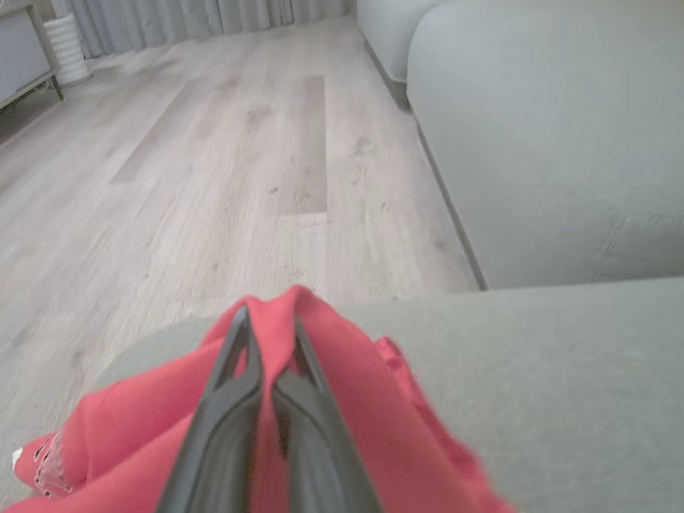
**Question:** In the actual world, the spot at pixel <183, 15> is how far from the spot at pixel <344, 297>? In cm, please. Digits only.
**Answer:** 308.2

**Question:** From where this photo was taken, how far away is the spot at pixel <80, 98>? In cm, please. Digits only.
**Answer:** 231.2

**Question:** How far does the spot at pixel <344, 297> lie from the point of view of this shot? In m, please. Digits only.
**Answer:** 0.888

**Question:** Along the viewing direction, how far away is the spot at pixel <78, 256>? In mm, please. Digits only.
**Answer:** 1076

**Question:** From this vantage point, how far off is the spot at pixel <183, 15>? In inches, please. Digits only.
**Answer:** 123.1

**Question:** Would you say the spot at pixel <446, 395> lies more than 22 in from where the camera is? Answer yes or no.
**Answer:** No.

